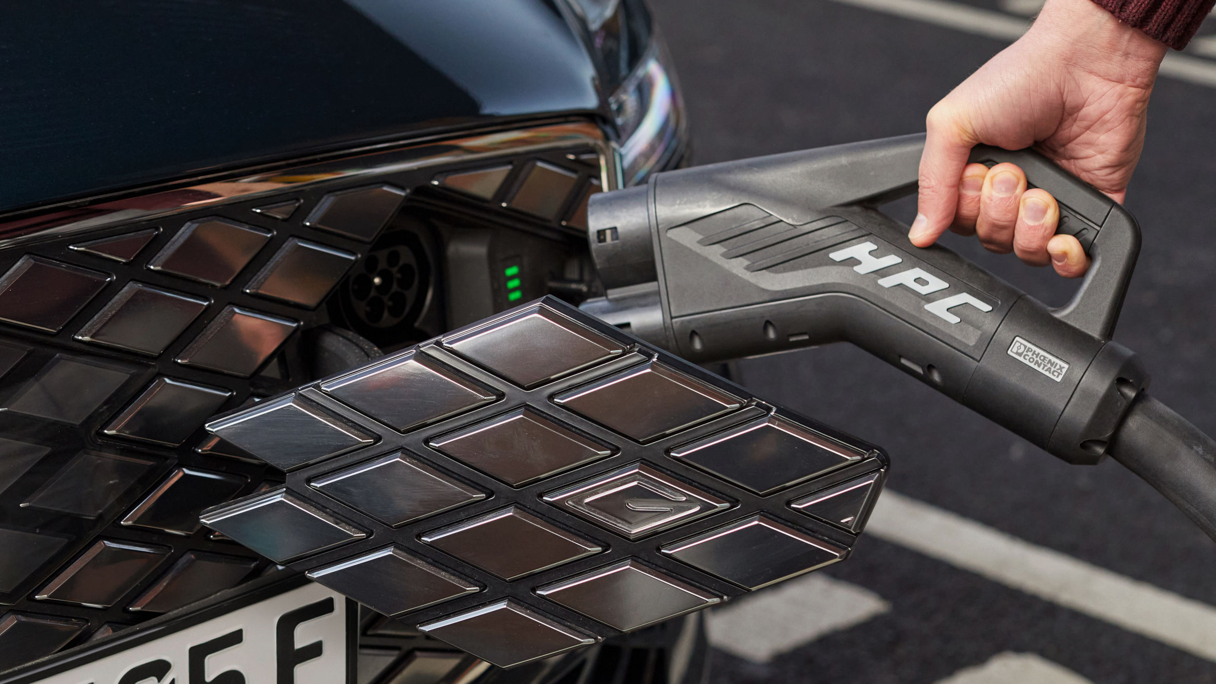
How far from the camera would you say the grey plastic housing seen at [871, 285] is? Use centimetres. 79.5 cm
